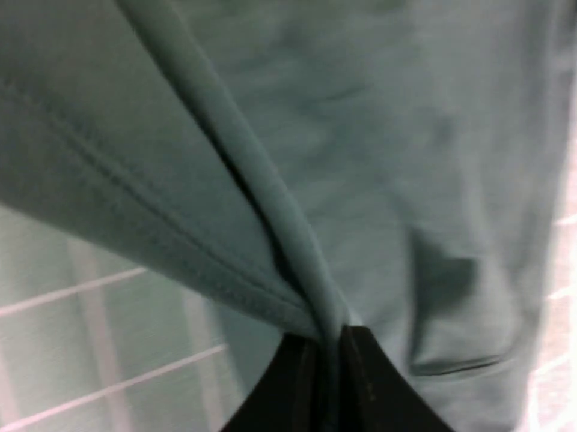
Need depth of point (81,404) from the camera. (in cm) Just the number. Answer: 23
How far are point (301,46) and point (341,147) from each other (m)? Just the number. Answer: 0.05
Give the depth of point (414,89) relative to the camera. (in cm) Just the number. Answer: 25
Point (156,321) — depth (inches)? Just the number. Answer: 9
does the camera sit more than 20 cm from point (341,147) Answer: Yes.
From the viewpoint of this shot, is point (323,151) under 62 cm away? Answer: Yes.
